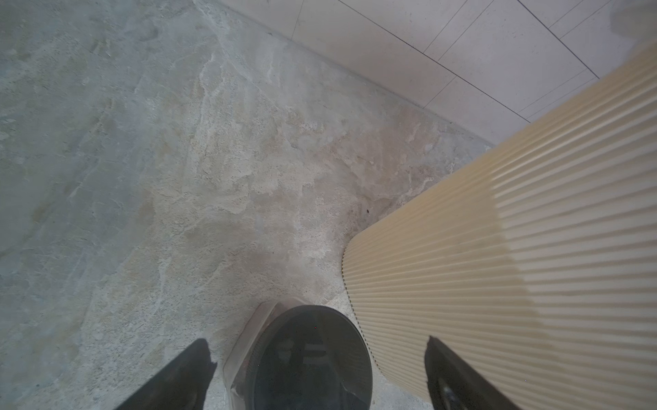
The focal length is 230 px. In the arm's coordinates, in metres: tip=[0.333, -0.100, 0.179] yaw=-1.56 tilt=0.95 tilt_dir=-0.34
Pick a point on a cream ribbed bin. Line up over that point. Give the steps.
Cream ribbed bin: pixel (512, 263)
Going straight down, the gripper lands at: (279, 336)
Error right in the picture ~ 0.103 m
Error up in the picture ~ 0.036 m
Picture right, in the arm's axes = (cos(yaw), sin(yaw)) = (cos(-1.56), sin(-1.56)) = (0.011, -1.000)
Picture up, in the arm's axes = (-sin(yaw), cos(yaw)) = (1.000, 0.011)
Move = error right * picture right + error up * picture up = 0.103 * (0.011, -1.000) + 0.036 * (1.000, 0.011) = (0.037, -0.103) m
New position = tip + move = (0.333, -0.100) + (0.037, -0.103) = (0.370, -0.203) m
Distance to move = sqrt(0.037**2 + (-0.103)**2) = 0.109 m
Lined up before the move (within 0.02 m)? 0.109 >= 0.02, so no
